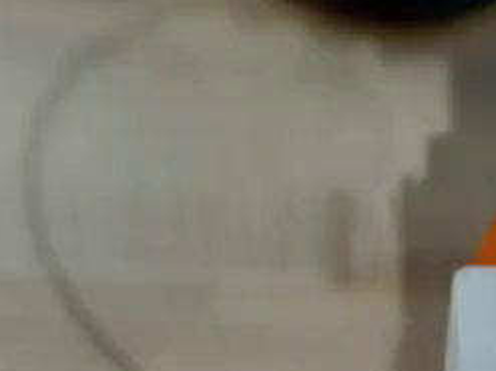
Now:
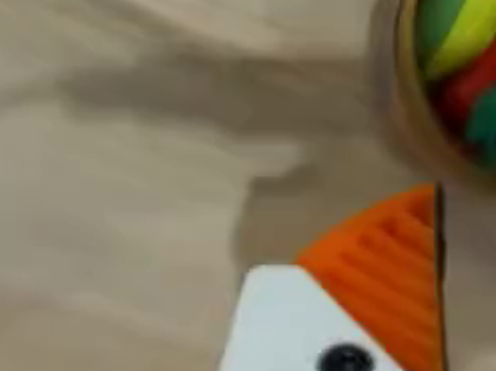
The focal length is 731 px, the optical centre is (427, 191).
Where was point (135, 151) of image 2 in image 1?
[100, 132]
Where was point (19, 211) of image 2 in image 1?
[24, 221]
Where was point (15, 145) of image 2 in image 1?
out of view
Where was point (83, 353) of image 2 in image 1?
[129, 328]
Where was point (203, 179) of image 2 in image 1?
[171, 136]
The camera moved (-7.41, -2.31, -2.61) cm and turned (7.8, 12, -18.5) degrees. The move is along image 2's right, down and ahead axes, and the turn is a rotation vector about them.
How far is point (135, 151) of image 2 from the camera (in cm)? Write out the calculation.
Same point in image 1: (100, 132)
Lens distortion: small
With the camera's turn undone = (100, 132) rotated by (-7.8, -12, 18.5) degrees = (-73, 91)
Shift in x = -73 - 135 = -208 px
Pixels from centre = -73 - 427 = -500 px
Depth = (focal length * move right - pixels from centre * move ahead) / shift = (731 * (-7.41) - (-500) * (-2.61)) / (-208) = (-5416.71 - 1305) / (-208) = -6721.71 / (-208) = 32.3 cm
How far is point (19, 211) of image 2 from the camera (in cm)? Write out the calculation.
Same point in image 1: (24, 221)
Lens distortion: small
With the camera's turn undone = (24, 221) rotated by (-7.8, -12, 18.5) degrees = (-208, 154)
Shift in x = -208 - 19 = -227 px
Pixels from centre = -208 - 427 = -635 px
Depth = (focal length * move right - pixels from centre * move ahead) / shift = (731 * (-7.41) - (-635) * (-2.61)) / (-227) = (-5416.71 - 1657.35) / (-227) = -7074.06 / (-227) = 31.2 cm
